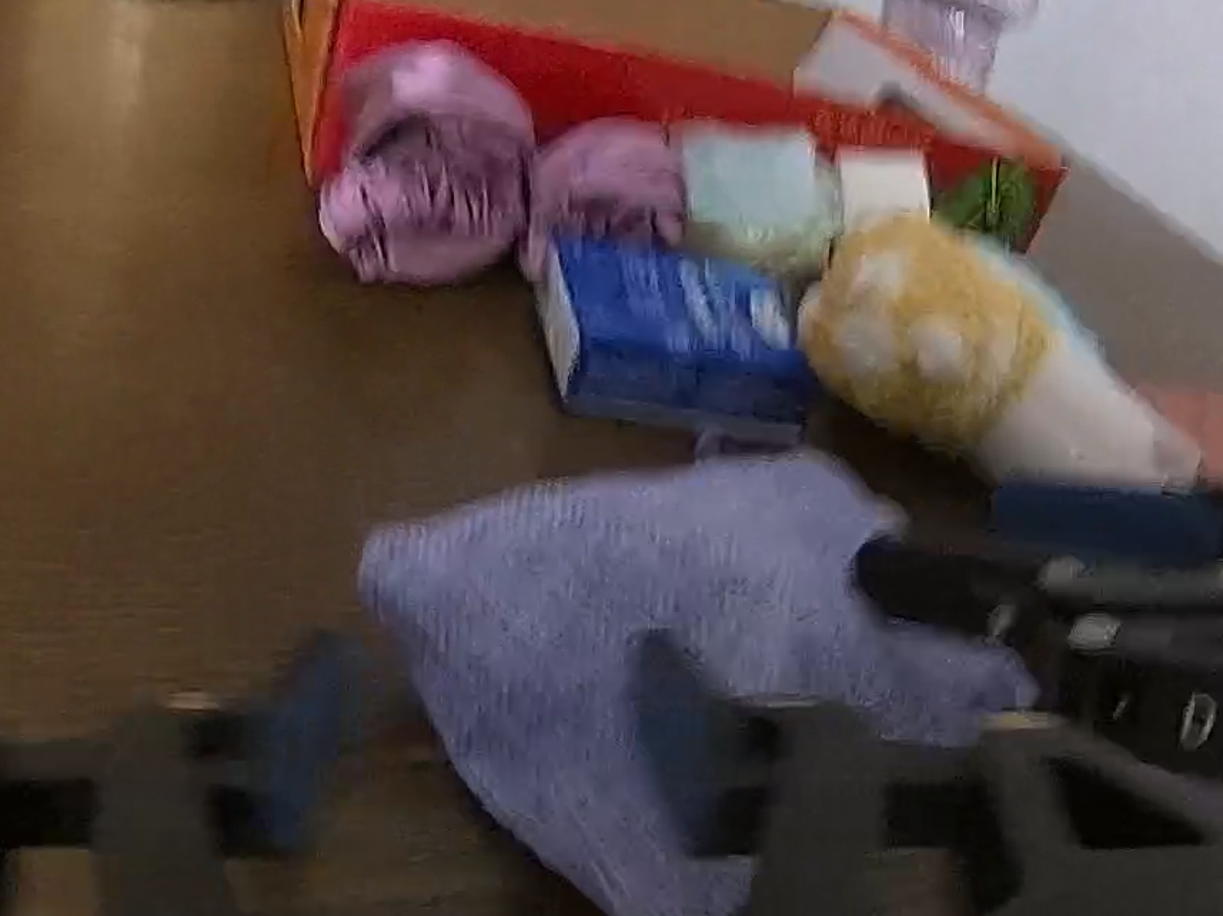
Q1. For the slowest grab of the purple cloth @ <424, 199>, should the gripper parked at the right or left edge of the picture be used?
A1. right

Q2. If this image were displayed normally, would the purple cloth @ <424, 199> show up on the right or left half?
A2. left

